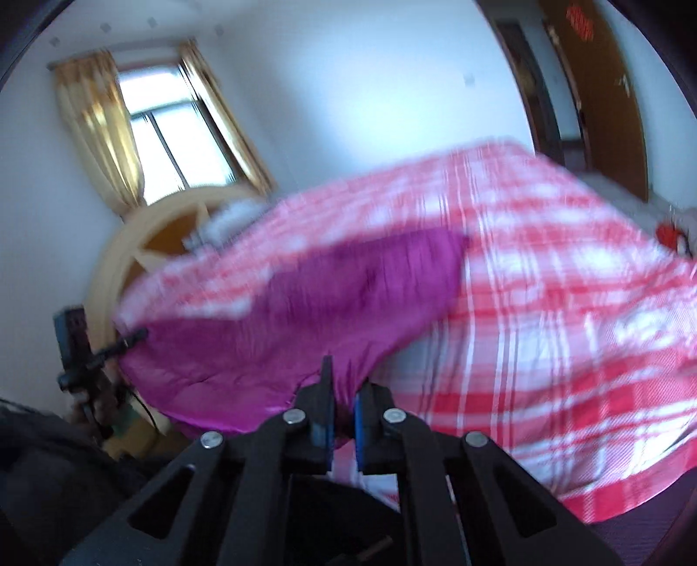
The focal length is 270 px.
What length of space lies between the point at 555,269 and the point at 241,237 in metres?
1.599

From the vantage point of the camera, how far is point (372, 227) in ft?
2.446

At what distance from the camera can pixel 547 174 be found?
0.560m

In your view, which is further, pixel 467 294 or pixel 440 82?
pixel 440 82

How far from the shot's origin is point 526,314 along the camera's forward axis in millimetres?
278

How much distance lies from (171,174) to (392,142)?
1948 mm

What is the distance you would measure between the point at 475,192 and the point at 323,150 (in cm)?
221.0

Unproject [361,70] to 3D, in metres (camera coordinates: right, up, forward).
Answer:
(0.193, 2.088, 1.782)

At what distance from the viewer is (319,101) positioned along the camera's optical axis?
209.1 cm

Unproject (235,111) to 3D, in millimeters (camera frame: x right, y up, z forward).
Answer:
(-1089, 1932, 2103)

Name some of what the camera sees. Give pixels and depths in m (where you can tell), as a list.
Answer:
- garment (348, 295)
- wooden headboard (130, 243): 1.202 m
- window (173, 129)

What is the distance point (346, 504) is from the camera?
0.680 feet

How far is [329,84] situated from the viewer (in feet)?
6.405

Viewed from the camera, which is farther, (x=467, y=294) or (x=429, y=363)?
(x=467, y=294)

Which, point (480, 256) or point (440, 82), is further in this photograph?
point (440, 82)

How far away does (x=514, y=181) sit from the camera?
60.9 cm

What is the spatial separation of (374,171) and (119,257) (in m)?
1.624

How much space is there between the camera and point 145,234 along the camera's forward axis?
1.293 metres
